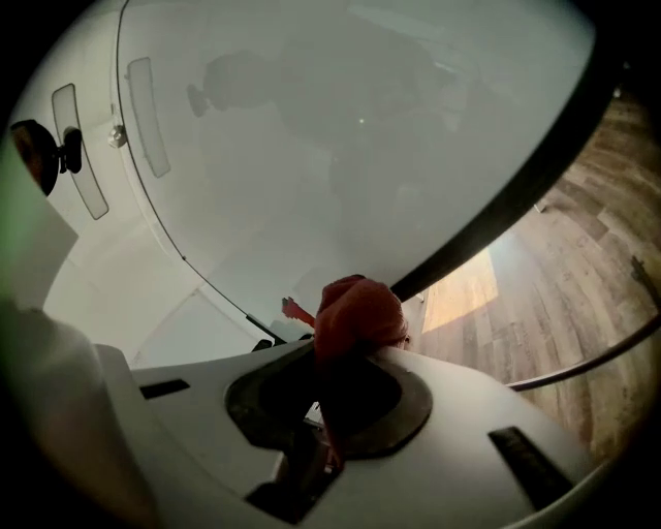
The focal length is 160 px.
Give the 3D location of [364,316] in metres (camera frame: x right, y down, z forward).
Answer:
(0.019, 0.032, 0.091)

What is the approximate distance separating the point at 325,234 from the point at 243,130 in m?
0.113

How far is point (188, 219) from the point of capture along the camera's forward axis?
0.272 meters

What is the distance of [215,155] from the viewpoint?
12.2 cm

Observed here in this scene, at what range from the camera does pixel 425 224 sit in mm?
91

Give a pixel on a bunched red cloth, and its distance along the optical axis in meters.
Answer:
(357,309), 0.091 meters

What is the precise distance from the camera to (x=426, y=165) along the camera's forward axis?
0.069 metres

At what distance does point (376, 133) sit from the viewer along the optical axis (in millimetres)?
69

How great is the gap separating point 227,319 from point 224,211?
7.024 feet

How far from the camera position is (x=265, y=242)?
0.611ft

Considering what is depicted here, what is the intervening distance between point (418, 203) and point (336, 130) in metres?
0.065

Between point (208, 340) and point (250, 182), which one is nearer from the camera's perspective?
point (250, 182)

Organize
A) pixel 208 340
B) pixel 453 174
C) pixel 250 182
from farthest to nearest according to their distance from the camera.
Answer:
pixel 208 340
pixel 250 182
pixel 453 174

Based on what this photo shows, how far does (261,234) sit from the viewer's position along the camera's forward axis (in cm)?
17.8

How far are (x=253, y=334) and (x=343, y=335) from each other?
2.141 metres

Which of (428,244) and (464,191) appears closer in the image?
(464,191)

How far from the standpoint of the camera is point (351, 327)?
0.090m

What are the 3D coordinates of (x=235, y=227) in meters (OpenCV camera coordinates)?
(-0.135, -0.050, 0.197)
